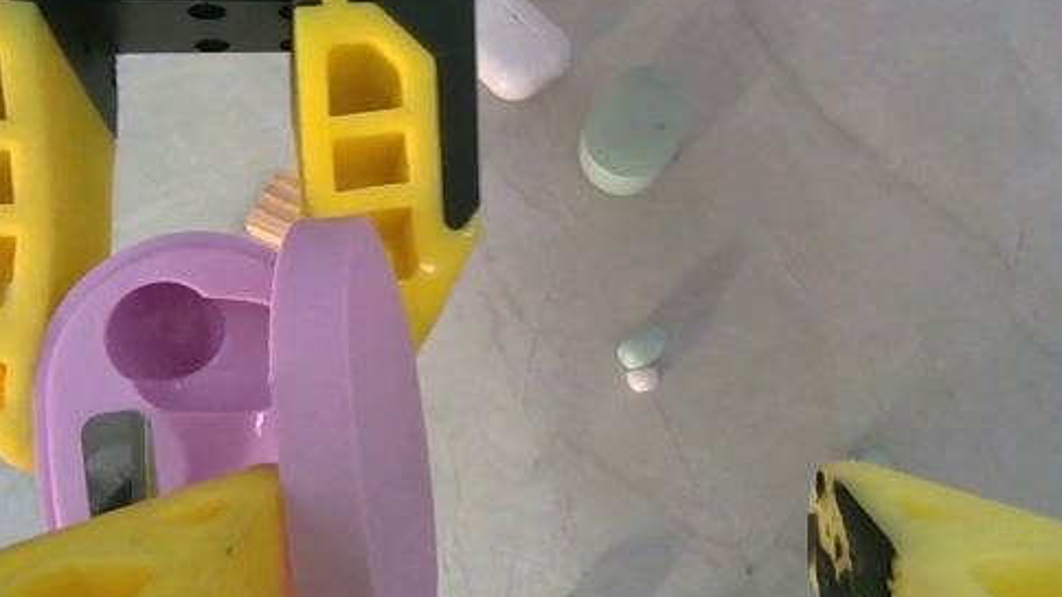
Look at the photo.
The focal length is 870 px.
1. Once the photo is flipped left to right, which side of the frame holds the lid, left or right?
Right.
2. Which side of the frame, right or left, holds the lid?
Left.
